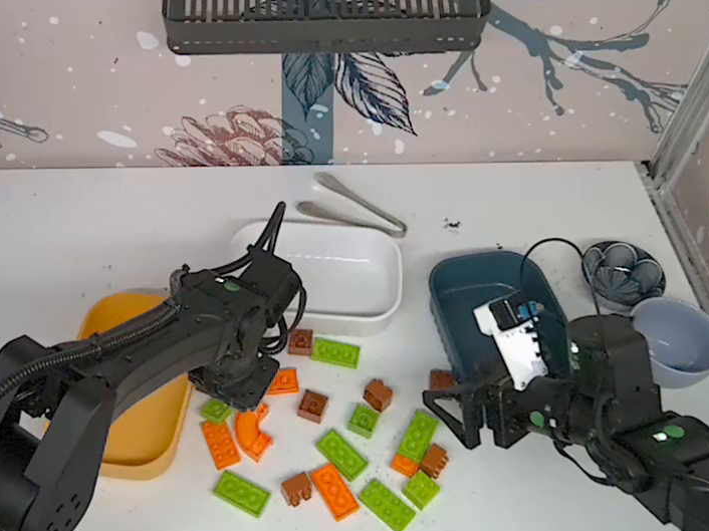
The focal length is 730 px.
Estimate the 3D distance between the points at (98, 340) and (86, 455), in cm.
8.3
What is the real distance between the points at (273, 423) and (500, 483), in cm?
29.2
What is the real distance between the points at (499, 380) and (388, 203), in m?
0.51
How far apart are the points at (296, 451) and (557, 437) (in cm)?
33.6
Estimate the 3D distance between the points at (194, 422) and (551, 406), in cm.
45.1
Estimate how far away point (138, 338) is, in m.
0.58
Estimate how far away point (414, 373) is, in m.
1.00
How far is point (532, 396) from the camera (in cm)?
72.6
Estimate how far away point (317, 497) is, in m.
0.88
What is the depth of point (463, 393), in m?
0.73
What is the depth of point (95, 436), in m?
0.51
